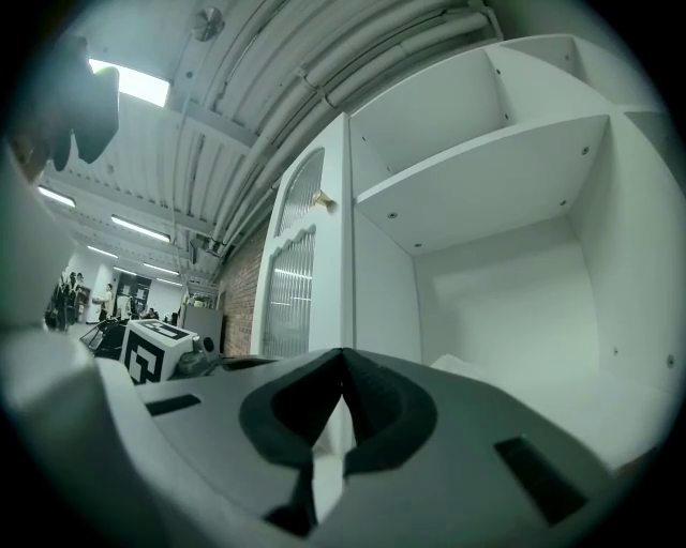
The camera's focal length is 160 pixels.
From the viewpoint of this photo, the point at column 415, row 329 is 12 inches away.
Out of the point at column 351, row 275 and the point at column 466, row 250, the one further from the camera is the point at column 466, row 250.
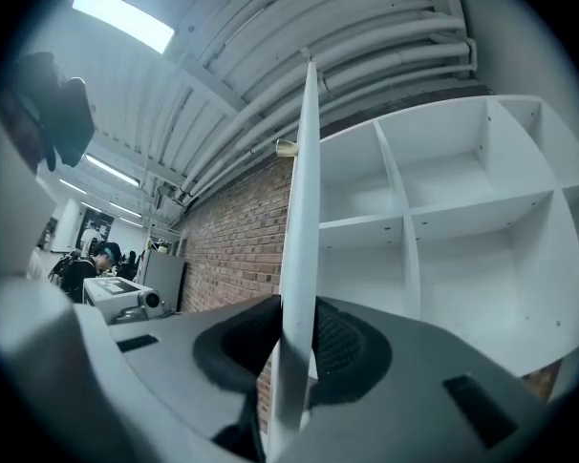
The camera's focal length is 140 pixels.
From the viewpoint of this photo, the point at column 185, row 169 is 80 inches away.
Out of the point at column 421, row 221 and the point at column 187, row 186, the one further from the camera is the point at column 187, row 186.
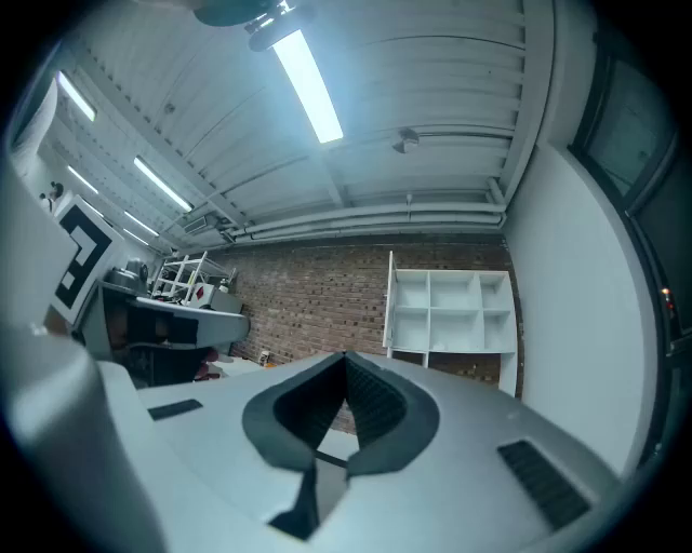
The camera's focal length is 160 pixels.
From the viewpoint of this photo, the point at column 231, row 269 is 103 inches away.
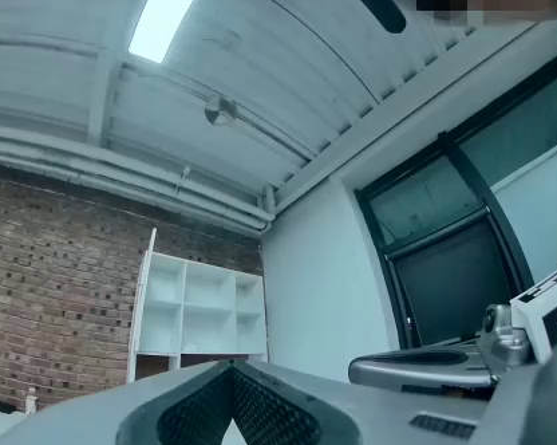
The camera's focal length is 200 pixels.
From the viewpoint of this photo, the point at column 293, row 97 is 60 inches away.
